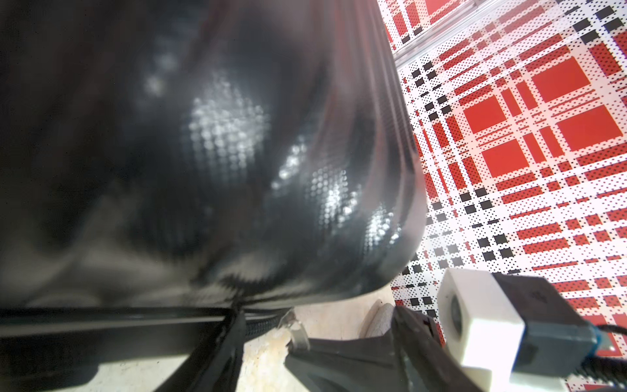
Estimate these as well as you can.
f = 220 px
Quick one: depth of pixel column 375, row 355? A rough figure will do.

0.14 metres

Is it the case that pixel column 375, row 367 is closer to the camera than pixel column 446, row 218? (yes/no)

yes

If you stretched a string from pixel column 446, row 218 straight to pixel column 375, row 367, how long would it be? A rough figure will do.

0.53 metres

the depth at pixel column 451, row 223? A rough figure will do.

0.56 metres

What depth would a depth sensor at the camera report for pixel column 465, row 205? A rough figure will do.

0.55 metres

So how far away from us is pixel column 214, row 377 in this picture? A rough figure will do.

0.07 metres

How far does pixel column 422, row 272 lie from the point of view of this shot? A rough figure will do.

0.60 metres

